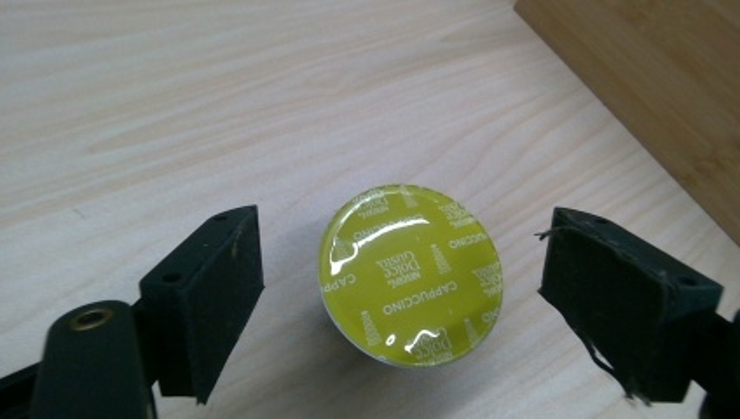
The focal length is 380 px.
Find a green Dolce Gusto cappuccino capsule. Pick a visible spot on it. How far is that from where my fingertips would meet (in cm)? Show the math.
Where the fingertips would meet: pixel (404, 231), depth ≈ 11.2 cm
Green Dolce Gusto cappuccino capsule: pixel (409, 266), depth ≈ 10.5 cm
Ahead = object depth - fingertip depth = 10.5 - 11.2 = -0.7 cm
Right of the fingertips ≈ 0.1 cm
Down from the fingertips ≈ 0.9 cm
Straight-line distance = √(ahead² + right² + down²) = √((-0.7)² + 0.1² + 0.9²) = 1.1 cm
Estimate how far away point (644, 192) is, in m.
0.183
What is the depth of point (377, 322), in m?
0.097
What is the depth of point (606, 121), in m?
0.203
